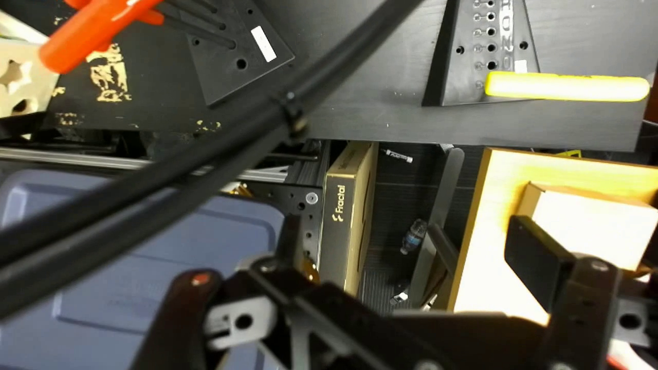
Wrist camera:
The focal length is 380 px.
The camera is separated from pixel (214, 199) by 41 centimetres.
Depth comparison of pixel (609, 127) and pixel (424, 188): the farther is pixel (424, 188).
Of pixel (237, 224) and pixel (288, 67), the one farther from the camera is pixel (288, 67).
